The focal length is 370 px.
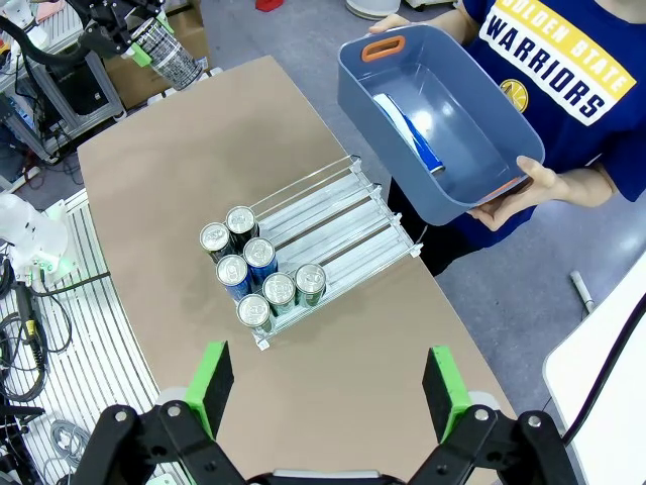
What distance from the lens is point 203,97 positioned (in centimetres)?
85.4

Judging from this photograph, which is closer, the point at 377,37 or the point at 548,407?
the point at 377,37

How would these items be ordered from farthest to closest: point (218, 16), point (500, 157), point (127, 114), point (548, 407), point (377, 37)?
1. point (218, 16)
2. point (127, 114)
3. point (548, 407)
4. point (500, 157)
5. point (377, 37)

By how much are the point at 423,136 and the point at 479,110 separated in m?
0.110

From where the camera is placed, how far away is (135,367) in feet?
2.507

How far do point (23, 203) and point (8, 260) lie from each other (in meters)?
0.265

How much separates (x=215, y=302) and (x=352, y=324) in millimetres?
273

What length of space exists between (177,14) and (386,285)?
6.518 feet

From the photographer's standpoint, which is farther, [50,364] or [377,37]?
[50,364]

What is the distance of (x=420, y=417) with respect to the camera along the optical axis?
64.5 cm

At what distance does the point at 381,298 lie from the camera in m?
0.718

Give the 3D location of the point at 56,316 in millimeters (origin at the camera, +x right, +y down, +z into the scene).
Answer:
(-707, 170, 776)

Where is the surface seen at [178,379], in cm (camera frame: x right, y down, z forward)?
(-27.9, 24.6, 64.1)

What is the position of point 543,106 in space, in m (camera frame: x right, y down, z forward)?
(0.371, -0.244, 0.496)

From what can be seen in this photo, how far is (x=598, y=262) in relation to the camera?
1.774 meters

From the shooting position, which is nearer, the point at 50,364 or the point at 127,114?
the point at 50,364

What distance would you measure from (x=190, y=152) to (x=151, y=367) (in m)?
0.490

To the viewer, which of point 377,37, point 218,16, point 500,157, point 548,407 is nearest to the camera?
point 377,37

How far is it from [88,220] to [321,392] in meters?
0.768

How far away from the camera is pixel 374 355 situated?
0.681m

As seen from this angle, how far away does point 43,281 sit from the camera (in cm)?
76.3

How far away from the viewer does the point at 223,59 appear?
6.545 feet

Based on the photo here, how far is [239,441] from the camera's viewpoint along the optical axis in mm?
614
